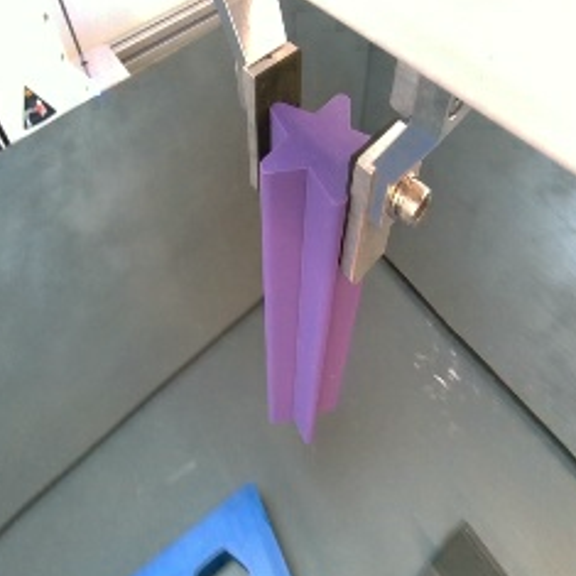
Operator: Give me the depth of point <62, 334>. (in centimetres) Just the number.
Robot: 34.2
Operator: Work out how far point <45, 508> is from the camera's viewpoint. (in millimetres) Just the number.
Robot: 344
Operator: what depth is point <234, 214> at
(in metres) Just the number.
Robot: 0.405
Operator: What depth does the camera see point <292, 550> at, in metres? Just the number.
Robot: 0.323
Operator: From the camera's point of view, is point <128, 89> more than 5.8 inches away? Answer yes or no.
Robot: Yes.
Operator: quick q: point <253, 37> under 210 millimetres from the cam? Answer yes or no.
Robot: Yes.
